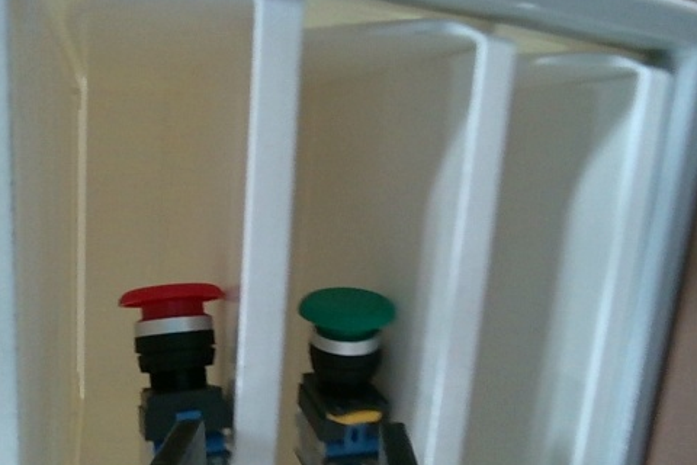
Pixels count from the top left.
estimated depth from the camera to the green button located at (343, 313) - 217 mm
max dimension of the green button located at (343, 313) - 36 mm
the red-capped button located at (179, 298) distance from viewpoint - 198 mm
